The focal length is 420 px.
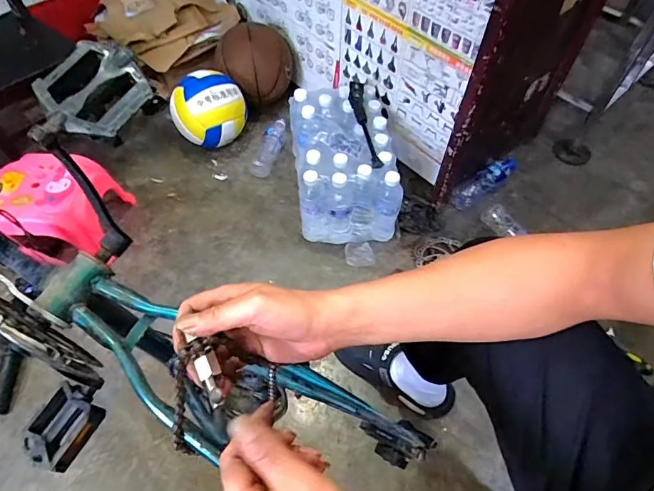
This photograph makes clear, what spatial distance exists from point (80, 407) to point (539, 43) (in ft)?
3.431

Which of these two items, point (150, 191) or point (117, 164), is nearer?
point (150, 191)

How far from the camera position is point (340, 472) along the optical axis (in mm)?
796

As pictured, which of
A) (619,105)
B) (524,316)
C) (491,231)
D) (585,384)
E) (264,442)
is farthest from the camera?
(619,105)

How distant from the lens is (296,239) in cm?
110.2

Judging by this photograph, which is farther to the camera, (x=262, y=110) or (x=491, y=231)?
(x=262, y=110)

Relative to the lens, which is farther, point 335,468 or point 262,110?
point 262,110

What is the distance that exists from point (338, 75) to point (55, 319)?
101.9 centimetres

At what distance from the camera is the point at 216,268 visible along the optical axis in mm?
1082

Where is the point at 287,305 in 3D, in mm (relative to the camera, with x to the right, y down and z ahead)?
(-33, 50, 354)

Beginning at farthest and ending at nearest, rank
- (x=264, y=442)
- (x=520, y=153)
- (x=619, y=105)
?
(x=619, y=105) → (x=520, y=153) → (x=264, y=442)

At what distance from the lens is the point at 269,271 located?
3.517 feet

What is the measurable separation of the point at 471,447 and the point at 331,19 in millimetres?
1058

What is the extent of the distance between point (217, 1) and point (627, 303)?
55.55 inches

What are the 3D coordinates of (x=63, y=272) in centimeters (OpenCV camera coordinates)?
(-27.1, 2.8, 43.8)

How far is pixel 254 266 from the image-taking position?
1073 mm

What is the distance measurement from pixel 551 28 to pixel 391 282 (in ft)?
2.644

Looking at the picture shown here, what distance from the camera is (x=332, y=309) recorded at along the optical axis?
0.371 m

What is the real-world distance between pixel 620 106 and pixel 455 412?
1.225 m

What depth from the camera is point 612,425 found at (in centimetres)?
43.4

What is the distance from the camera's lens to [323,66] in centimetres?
124.1

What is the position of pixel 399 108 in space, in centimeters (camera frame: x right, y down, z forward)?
(18.8, -35.9, 111.0)

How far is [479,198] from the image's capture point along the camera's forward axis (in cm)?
114.7
